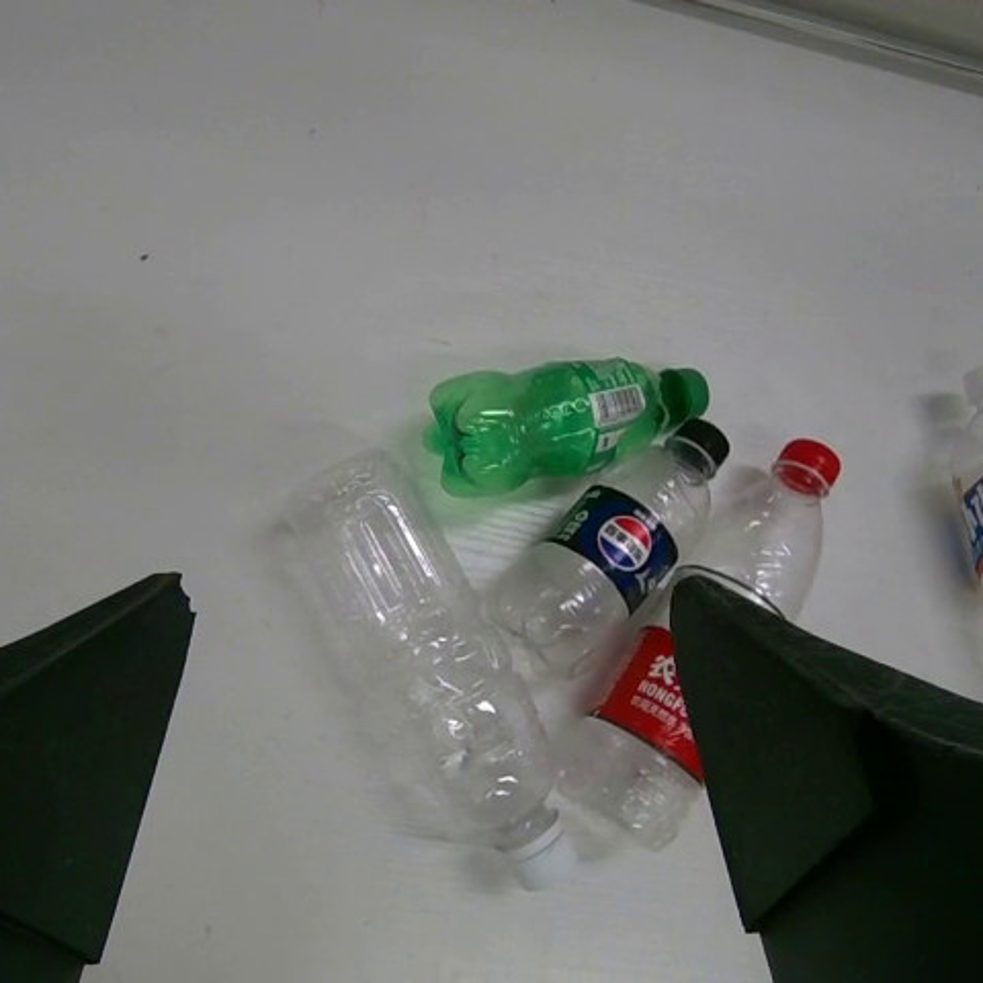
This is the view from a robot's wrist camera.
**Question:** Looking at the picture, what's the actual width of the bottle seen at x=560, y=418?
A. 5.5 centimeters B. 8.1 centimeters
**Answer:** A. 5.5 centimeters

